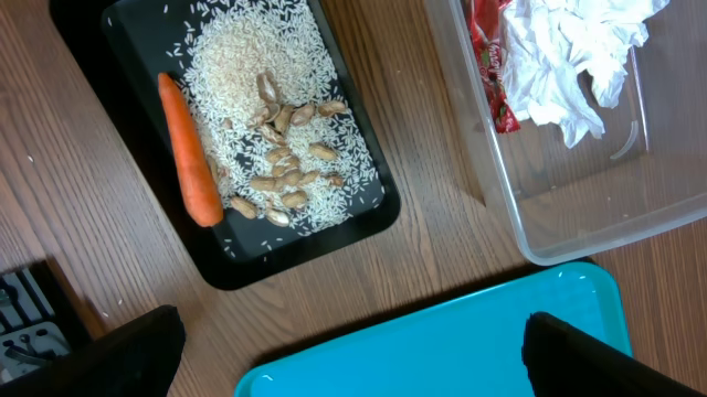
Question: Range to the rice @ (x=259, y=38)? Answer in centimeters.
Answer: 29.7 cm

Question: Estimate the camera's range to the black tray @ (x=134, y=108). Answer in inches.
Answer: 12.0 in

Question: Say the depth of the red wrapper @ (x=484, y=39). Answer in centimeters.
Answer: 27.1 cm

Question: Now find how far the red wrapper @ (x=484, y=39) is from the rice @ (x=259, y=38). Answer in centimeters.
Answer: 18.0 cm

